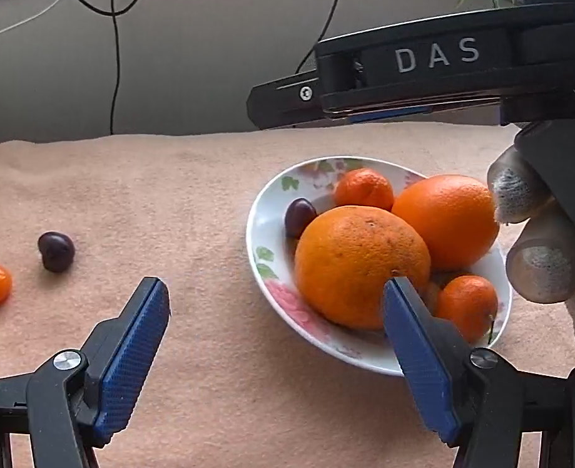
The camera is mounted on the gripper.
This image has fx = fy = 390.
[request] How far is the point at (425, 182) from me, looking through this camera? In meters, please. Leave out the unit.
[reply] 0.239
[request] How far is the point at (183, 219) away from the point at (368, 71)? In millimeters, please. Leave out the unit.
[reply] 197
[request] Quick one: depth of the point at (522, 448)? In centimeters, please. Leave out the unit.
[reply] 17.1
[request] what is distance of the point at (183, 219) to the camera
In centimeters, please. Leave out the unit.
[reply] 26.0
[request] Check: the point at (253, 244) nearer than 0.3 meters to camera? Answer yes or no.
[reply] Yes
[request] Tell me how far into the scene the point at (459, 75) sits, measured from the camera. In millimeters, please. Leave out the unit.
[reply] 79
